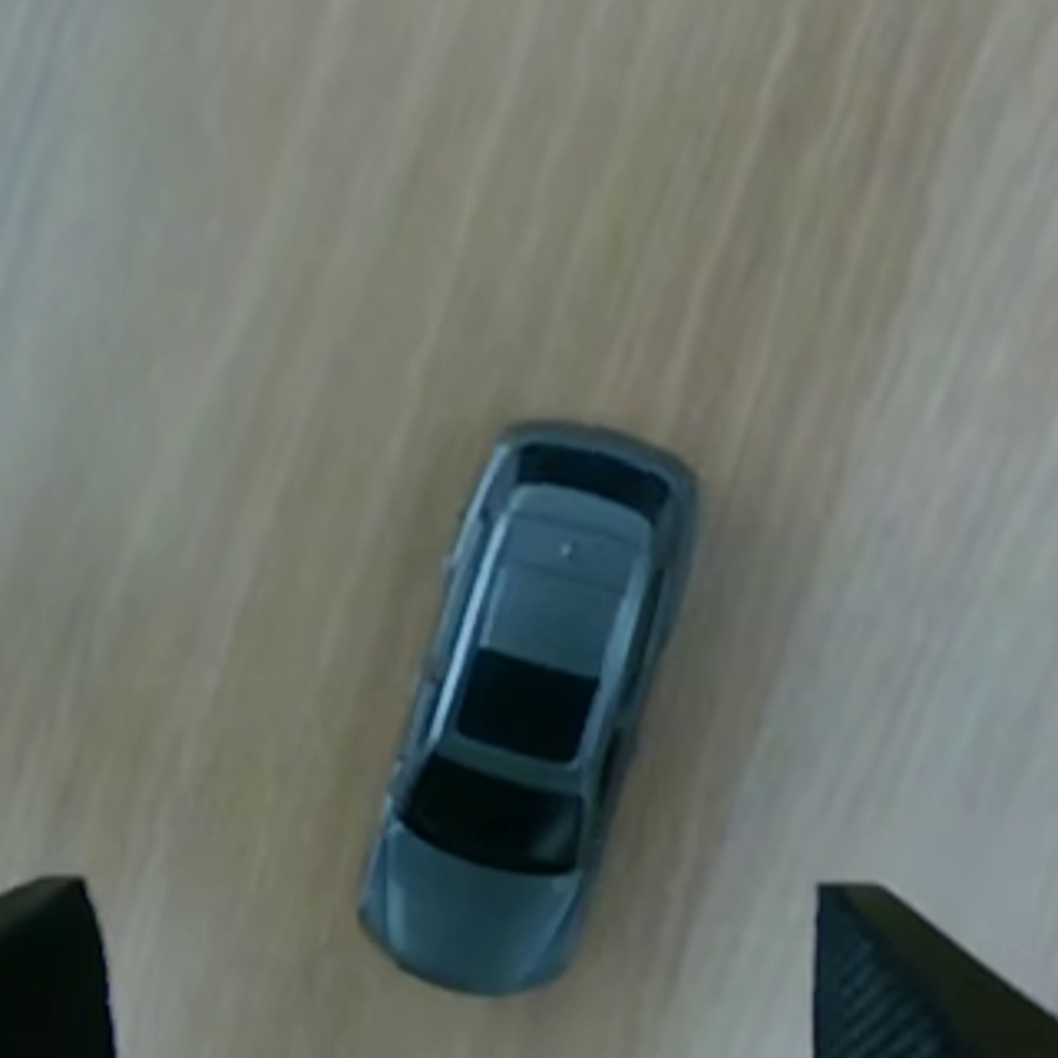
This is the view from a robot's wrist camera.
what is distance of the small grey-blue toy car to the camera
[cm]

about 14 cm

how long the small grey-blue toy car in real life
[cm]

about 7 cm

